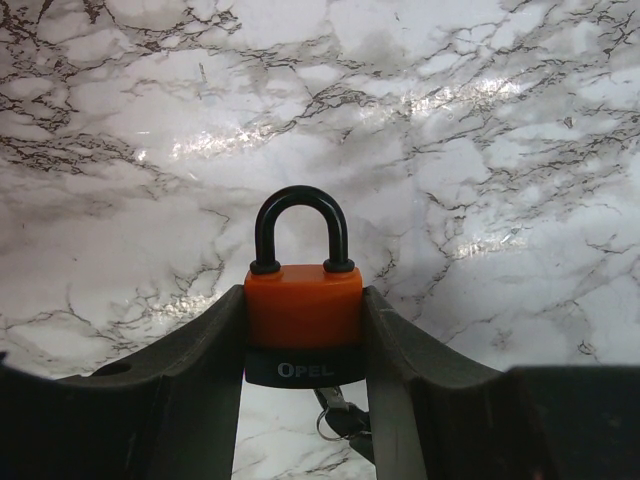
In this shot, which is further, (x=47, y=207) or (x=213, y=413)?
(x=47, y=207)

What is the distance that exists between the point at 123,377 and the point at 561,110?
0.848 feet

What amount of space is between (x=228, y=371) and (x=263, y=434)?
0.583 ft

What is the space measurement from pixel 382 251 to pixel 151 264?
0.138 metres

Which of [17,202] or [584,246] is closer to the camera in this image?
[17,202]

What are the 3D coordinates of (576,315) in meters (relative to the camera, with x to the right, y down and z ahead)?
(0.169, 0.047, 0.259)

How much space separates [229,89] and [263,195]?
0.060 metres

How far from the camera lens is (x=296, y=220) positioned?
23.1 centimetres

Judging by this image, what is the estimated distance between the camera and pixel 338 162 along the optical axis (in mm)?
225

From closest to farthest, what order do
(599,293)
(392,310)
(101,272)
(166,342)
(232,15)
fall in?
(166,342)
(392,310)
(232,15)
(101,272)
(599,293)

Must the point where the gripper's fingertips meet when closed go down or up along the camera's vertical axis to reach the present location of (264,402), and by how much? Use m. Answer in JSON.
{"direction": "down", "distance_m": 0.085}

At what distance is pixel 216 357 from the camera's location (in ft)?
0.322

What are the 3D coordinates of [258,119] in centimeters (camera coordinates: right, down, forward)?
(-3.6, -6.9, 21.7)

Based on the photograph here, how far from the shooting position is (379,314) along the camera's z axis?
4.38 inches

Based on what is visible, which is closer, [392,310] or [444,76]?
[392,310]

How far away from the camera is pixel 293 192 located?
131mm

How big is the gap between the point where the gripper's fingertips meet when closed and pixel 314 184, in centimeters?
9.4

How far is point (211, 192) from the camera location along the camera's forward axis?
8.81 inches

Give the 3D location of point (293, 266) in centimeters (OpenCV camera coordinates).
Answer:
(-1.1, 0.8, 14.6)

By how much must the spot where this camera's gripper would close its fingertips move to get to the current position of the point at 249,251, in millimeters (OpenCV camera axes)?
(-37, -15, 84)

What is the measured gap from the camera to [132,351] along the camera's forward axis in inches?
9.50

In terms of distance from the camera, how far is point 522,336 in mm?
259

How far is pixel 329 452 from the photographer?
0.268 metres

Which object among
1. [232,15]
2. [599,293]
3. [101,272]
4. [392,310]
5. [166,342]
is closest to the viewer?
[166,342]

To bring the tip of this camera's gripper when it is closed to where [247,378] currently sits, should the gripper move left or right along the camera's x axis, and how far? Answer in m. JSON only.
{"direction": "left", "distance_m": 0.020}

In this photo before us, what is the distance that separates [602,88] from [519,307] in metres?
0.140

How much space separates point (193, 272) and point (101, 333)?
6.9cm
